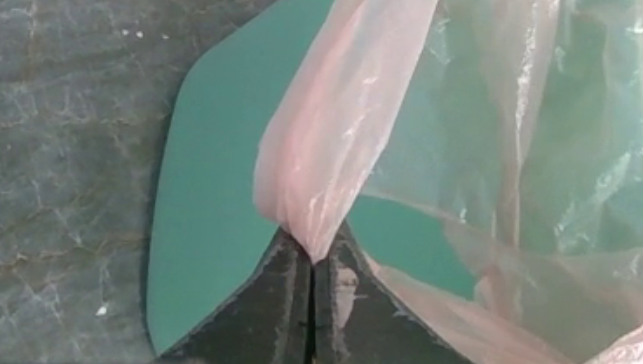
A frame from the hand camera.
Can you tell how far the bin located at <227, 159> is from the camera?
about 314mm
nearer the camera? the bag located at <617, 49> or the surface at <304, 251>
the surface at <304, 251>
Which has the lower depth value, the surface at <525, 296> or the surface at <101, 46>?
the surface at <525, 296>
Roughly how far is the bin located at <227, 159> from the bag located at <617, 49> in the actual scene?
about 179mm
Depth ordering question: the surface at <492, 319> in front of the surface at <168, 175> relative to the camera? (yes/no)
yes
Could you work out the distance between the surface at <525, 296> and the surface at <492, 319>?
about 10mm
